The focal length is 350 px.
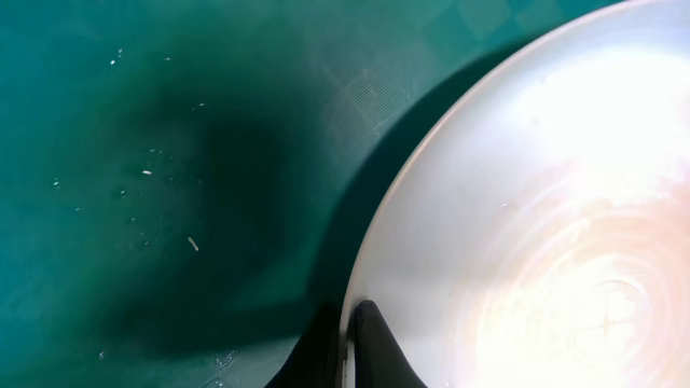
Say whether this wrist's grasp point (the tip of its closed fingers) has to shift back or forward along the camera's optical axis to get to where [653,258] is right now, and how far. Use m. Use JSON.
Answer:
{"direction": "forward", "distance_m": 0.023}

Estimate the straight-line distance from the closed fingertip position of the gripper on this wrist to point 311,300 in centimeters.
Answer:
1.0

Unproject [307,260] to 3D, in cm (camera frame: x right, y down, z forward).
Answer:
(-1.1, 1.8, 9.5)

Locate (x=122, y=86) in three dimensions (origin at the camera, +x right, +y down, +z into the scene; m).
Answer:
(-0.053, -0.025, 0.081)

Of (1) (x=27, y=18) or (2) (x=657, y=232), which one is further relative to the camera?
(2) (x=657, y=232)

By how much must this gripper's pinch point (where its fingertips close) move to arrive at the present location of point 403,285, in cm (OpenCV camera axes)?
(1.8, -0.7, 0.8)

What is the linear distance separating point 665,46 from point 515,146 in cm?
5.5

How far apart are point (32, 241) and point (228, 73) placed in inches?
2.42

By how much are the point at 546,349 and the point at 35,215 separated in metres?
0.153

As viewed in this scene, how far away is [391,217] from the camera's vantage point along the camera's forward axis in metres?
0.100

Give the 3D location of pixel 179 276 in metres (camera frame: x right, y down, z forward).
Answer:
(-0.043, 0.021, 0.090)

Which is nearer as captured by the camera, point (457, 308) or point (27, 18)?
point (27, 18)

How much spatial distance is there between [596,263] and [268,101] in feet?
0.379

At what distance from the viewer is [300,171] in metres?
0.091

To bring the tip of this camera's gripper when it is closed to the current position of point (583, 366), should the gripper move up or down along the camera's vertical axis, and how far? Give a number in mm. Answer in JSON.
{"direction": "down", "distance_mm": 26}

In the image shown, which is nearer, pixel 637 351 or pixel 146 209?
pixel 146 209

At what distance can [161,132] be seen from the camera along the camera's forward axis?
0.276ft

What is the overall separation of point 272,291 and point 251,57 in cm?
6.0

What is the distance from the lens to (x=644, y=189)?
11.4cm

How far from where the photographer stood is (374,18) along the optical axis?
0.291ft

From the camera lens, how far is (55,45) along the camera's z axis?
7.8 cm

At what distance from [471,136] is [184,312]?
0.303ft

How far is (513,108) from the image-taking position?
10.2 cm

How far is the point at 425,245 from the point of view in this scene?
103mm

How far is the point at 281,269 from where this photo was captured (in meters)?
0.094
